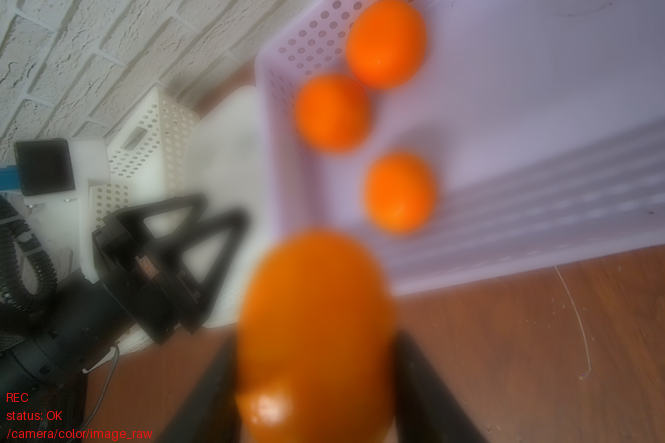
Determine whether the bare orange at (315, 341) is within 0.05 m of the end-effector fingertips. Yes
